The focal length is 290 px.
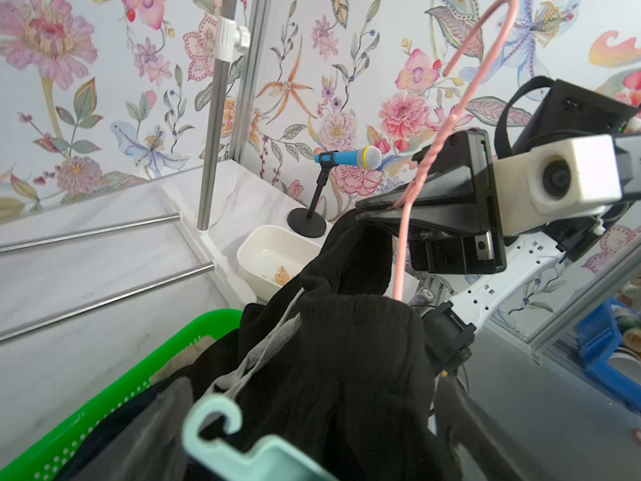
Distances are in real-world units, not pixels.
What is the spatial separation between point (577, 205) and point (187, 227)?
62.7 centimetres

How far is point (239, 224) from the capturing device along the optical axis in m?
0.740

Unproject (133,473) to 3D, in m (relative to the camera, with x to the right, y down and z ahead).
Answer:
(-0.039, 0.045, 0.061)

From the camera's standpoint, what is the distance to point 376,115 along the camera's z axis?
2.519 ft

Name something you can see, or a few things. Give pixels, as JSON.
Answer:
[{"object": "pale teal hooked clip", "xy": [262, 463]}]

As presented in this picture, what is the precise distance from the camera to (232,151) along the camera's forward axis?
1002 millimetres

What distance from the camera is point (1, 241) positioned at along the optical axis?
490 mm

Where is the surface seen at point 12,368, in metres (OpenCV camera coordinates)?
(-0.397, 0.153, 0.374)

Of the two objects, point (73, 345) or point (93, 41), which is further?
point (93, 41)

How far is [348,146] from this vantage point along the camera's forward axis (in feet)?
2.738

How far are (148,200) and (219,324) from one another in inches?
16.82

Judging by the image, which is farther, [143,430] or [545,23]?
[545,23]

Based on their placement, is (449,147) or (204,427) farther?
(449,147)

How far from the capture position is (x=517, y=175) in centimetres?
18.9

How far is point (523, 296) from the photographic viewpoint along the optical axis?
76.2 cm

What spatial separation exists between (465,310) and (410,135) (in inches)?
17.16

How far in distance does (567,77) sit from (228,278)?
0.746 meters

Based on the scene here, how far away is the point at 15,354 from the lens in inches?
15.15
